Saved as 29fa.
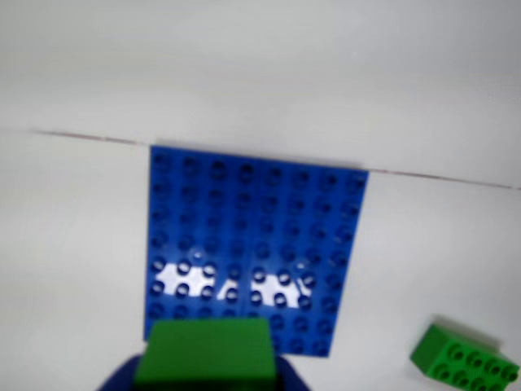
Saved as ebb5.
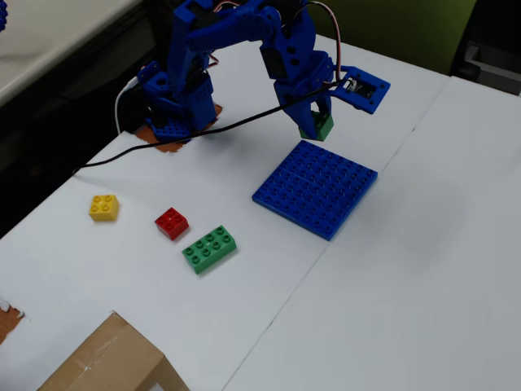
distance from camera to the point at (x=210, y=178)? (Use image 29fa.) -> about 39.0 cm
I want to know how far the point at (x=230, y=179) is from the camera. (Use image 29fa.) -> about 39.1 cm
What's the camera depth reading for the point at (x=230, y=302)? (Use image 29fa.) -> about 40.6 cm
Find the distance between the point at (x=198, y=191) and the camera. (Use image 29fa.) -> about 39.1 cm
